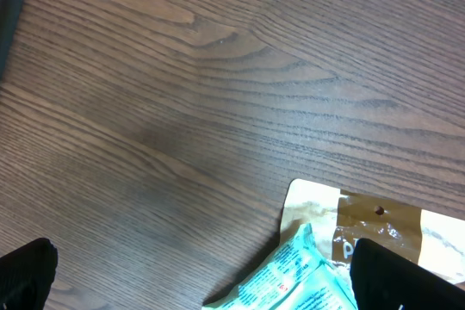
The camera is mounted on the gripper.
[request] Along the approach vector, what's the offset from the TCP to the teal packet at (x=294, y=282)?
[reply] 0.085 m
[request] Along the approach vector, what's the offset from the TCP to the beige packet at (x=424, y=235)?
[reply] 0.113 m
[request] in the cam frame, jaws up or down toward the teal packet at (x=294, y=282)
[reply] down
[request] The teal packet at (x=294, y=282): left or right of the hand?
[reply] right
[request] How far do I shift left or right to line up with the beige packet at (x=424, y=235)?
[reply] right 0.195 m
